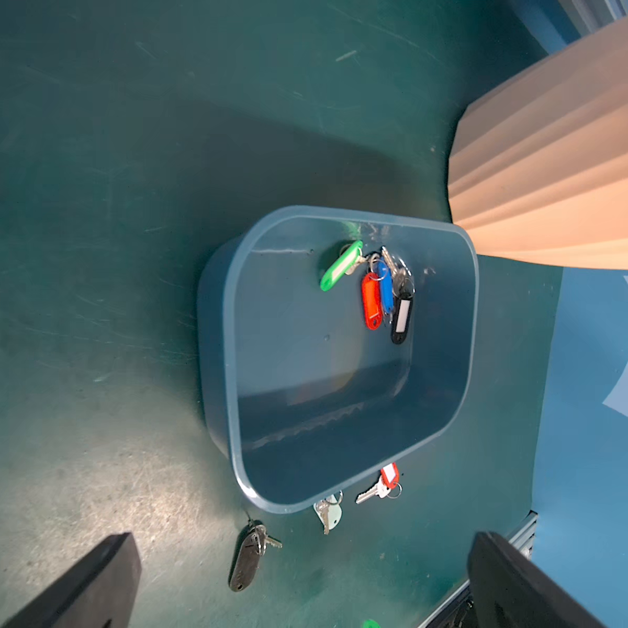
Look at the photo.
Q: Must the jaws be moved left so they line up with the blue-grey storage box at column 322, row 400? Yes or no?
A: no
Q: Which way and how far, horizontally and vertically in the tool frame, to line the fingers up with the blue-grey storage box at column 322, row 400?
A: 2 centimeters right, 9 centimeters down
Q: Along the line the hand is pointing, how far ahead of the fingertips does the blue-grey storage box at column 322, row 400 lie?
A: 18 centimeters
